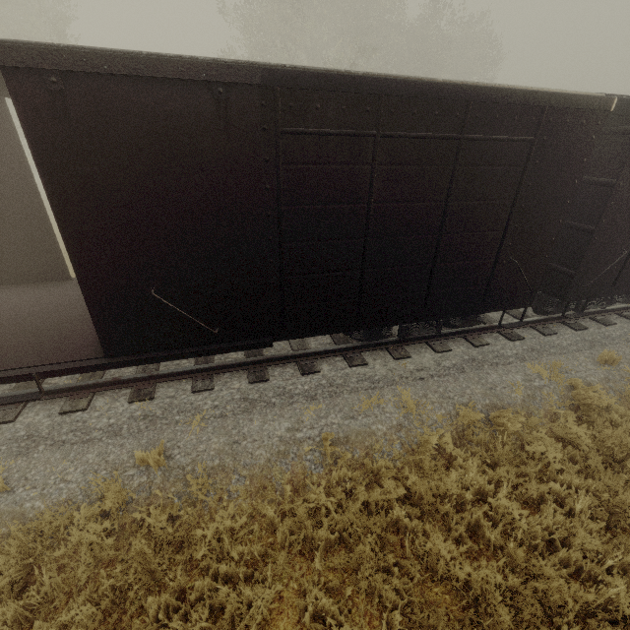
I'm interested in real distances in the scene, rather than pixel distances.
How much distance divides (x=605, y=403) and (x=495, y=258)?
11.5ft

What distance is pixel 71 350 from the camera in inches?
186

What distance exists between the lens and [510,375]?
670 centimetres

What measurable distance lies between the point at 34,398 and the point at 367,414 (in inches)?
196

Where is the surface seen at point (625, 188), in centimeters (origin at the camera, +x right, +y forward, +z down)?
(577, 586, -235)

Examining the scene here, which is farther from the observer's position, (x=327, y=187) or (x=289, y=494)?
(x=289, y=494)

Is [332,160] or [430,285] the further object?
[430,285]

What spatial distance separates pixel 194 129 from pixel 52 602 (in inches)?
225

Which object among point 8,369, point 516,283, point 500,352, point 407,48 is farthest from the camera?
point 407,48

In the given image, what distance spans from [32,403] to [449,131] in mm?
8006

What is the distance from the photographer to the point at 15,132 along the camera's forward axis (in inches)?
223

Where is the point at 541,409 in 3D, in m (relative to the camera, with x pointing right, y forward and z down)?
(4.41, 6.12, 1.83)

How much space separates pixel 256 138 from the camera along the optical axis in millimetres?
3799

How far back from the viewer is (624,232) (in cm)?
641

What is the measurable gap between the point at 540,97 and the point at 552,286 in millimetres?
4197

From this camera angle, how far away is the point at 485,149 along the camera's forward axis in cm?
471

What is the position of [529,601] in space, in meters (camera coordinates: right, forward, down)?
(2.28, 3.35, 3.05)

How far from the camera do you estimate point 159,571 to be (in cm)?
376

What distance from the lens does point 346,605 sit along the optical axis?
3.71 m

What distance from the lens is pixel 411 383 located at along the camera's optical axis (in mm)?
6398

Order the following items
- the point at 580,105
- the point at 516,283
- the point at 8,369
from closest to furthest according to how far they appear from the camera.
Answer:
the point at 8,369
the point at 580,105
the point at 516,283

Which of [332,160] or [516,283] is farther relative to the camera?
[516,283]

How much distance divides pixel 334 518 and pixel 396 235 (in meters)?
4.22
